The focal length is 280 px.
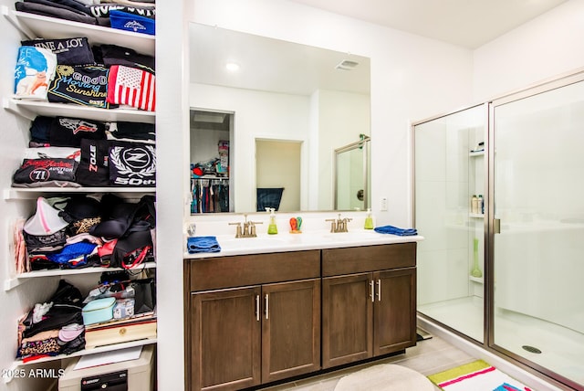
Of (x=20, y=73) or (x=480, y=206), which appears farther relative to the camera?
(x=480, y=206)

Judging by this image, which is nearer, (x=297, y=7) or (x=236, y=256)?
(x=236, y=256)

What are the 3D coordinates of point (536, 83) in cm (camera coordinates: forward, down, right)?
(179, -72, 156)

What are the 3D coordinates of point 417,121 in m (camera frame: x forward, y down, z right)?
(2.68, -0.71, 1.21)

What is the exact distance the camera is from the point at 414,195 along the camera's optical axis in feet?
8.96

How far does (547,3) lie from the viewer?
2299 millimetres

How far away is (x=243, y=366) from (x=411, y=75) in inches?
113

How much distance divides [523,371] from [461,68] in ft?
9.14

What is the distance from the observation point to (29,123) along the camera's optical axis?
4.94 feet

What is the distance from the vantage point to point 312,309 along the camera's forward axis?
5.80 feet

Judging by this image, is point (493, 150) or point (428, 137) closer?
point (493, 150)

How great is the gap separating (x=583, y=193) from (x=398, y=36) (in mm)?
1959

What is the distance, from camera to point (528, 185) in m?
2.08

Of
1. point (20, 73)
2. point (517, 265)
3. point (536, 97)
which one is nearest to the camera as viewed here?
point (20, 73)

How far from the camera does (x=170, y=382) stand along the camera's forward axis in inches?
59.8

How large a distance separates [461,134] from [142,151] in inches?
104

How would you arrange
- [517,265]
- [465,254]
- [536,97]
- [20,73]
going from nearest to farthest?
1. [20,73]
2. [536,97]
3. [517,265]
4. [465,254]

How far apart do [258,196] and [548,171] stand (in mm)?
2151

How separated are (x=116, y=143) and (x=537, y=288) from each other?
3.17 metres

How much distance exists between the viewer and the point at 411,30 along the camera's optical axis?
8.86 feet

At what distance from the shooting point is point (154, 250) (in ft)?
5.13

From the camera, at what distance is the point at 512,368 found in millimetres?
1871

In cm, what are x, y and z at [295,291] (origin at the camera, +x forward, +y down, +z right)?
(173, 60, 2)
